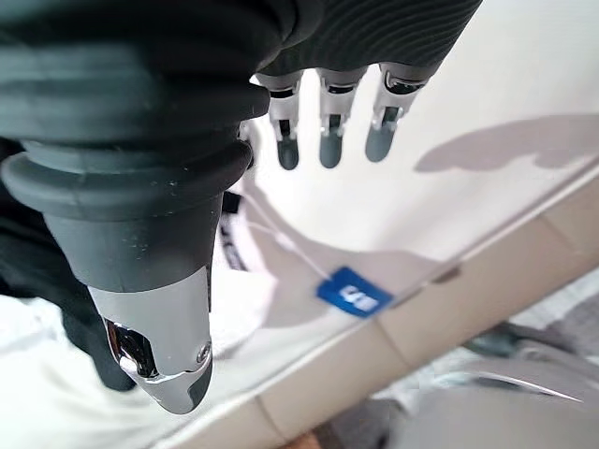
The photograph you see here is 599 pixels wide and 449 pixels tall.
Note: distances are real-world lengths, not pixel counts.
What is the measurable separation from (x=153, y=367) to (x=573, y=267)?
47.2cm

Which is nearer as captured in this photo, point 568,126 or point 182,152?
point 182,152

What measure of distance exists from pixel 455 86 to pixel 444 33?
19.1cm

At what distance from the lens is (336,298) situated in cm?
32.2

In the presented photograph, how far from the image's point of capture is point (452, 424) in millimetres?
175

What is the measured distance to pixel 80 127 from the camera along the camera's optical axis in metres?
0.045

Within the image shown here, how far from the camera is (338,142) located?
0.173 m

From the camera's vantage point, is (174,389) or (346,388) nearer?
(174,389)

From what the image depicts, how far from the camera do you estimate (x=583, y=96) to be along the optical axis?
9.48 inches

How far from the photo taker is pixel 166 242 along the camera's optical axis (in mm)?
60

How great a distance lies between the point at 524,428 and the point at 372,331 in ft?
0.836

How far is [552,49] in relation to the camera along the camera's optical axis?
9.13 inches

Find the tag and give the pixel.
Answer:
(355, 293)

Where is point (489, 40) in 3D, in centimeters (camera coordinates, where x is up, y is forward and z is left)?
(15.8, 23.4, -16.2)

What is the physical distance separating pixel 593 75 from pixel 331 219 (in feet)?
0.793

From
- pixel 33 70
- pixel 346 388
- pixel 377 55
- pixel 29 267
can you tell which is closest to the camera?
pixel 33 70

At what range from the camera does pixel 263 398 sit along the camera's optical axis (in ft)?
1.526

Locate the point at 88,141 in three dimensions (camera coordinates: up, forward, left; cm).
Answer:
(1.5, 4.6, 3.1)
